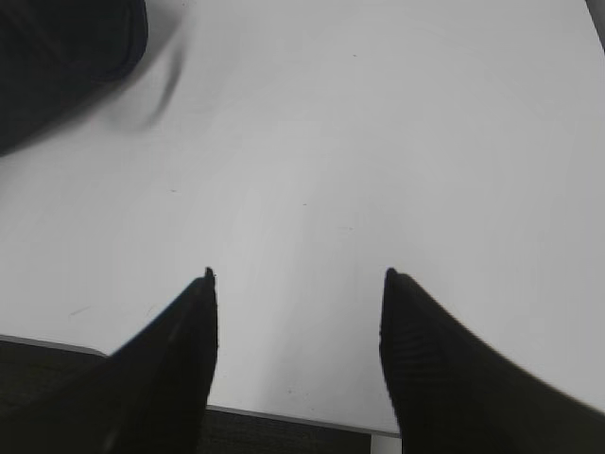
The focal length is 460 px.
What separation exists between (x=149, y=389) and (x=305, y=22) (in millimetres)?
532

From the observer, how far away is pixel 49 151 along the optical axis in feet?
1.38

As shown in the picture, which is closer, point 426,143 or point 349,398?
point 349,398

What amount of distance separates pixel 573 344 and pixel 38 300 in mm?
391

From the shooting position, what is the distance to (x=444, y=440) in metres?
0.08

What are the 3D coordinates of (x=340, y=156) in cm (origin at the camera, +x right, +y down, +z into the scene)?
(3.3, -5.0, 43.1)

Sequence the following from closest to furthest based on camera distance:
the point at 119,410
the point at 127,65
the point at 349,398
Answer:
the point at 119,410
the point at 349,398
the point at 127,65

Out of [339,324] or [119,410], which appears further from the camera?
[339,324]

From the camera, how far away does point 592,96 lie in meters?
0.49

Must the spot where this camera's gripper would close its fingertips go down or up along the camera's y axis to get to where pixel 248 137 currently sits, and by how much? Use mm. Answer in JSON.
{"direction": "up", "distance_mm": 94}

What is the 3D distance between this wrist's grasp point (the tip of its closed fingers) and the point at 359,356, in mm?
225

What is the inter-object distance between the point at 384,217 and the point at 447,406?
12.69 inches

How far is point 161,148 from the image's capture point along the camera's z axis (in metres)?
0.43

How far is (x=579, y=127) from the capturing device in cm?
46.2

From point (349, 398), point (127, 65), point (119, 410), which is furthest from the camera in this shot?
point (127, 65)

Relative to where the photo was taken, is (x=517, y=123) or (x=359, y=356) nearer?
(x=359, y=356)

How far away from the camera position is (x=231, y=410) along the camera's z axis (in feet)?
1.01

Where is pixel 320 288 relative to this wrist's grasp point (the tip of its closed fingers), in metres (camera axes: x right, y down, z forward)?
(0.013, 0.035, 0.235)

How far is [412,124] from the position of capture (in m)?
0.46

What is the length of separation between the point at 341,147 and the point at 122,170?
0.654 feet

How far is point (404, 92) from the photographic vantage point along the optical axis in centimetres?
48.2

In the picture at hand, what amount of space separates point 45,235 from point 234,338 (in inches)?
6.95

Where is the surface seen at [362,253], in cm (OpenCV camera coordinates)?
(4.7, 3.6, 37.4)

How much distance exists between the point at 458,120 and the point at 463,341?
411mm

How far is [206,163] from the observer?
0.42 meters

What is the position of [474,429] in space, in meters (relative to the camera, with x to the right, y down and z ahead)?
(0.024, 0.031, 0.066)

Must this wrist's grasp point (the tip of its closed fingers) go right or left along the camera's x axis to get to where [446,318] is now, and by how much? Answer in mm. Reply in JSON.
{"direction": "right", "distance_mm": 30}
